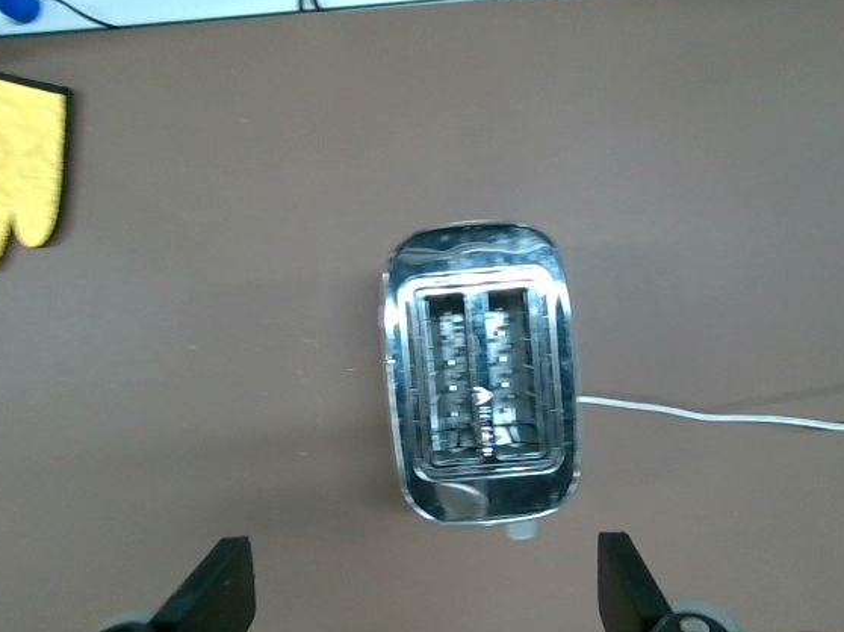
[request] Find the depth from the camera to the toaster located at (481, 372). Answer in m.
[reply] 0.483 metres
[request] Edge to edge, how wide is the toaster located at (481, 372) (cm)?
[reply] 15.4 centimetres
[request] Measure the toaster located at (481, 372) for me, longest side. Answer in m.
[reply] 0.248 metres
